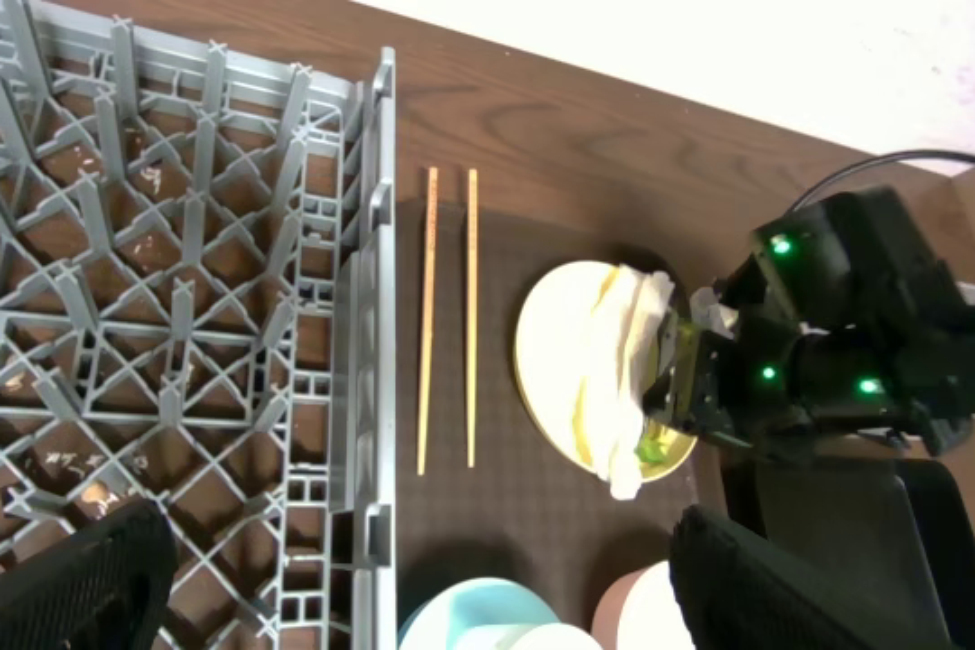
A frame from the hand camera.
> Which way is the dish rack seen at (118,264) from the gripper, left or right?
left
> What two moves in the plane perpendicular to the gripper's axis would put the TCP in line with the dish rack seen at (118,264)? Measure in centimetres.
18.8 centimetres left and 5.3 centimetres down
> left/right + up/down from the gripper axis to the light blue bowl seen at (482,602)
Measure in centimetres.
3.7 centimetres right and 22.8 centimetres down
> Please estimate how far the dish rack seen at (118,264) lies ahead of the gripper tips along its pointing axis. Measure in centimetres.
27.0 centimetres
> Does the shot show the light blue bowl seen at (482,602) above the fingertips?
no
